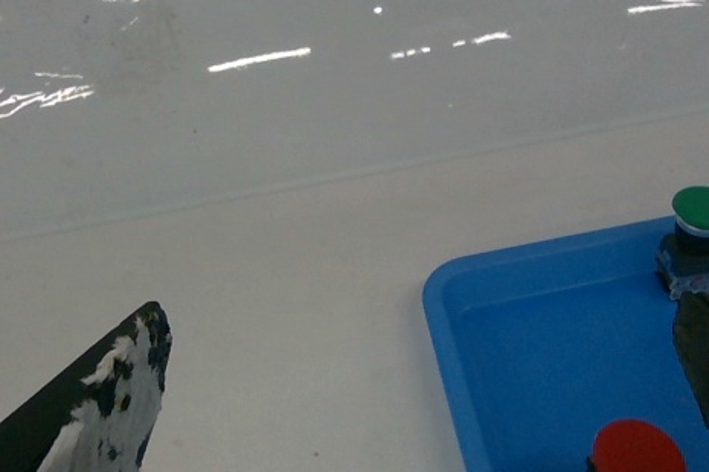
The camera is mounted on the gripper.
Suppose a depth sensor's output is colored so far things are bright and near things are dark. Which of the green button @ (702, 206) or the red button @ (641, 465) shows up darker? the red button
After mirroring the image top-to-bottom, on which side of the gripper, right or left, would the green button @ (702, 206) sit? right
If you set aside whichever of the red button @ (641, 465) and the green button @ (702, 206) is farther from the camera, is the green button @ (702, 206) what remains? no
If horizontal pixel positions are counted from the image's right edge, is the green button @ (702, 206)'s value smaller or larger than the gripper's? smaller
